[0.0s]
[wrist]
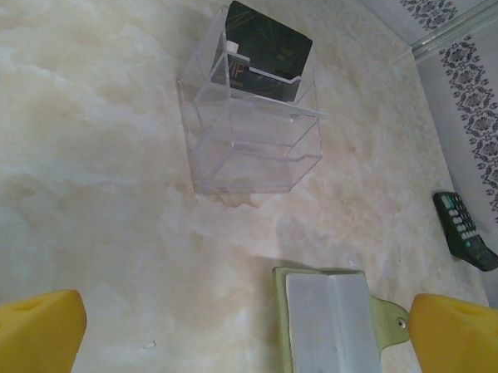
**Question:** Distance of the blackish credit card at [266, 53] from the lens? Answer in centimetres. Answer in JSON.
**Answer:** {"result_cm": 25.5}

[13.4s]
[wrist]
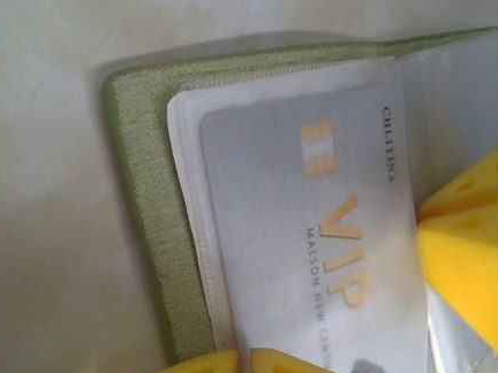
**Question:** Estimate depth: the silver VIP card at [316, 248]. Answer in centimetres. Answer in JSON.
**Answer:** {"result_cm": 9.9}

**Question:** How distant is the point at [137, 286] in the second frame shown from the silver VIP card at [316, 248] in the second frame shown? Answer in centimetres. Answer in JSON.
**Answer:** {"result_cm": 3.9}

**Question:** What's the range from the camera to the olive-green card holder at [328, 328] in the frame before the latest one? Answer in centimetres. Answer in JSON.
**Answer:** {"result_cm": 26.8}

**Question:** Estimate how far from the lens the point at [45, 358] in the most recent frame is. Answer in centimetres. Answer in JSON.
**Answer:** {"result_cm": 7.2}

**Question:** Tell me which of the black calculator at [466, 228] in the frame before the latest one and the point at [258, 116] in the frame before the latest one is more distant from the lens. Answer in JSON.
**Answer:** {"result": "black calculator at [466, 228] in the frame before the latest one"}

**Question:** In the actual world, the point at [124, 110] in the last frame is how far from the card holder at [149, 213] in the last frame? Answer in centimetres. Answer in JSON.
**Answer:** {"result_cm": 1.9}

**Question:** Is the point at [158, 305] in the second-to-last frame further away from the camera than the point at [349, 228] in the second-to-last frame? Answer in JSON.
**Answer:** {"result": false}

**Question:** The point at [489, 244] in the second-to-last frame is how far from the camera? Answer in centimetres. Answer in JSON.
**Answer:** {"result_cm": 67.8}

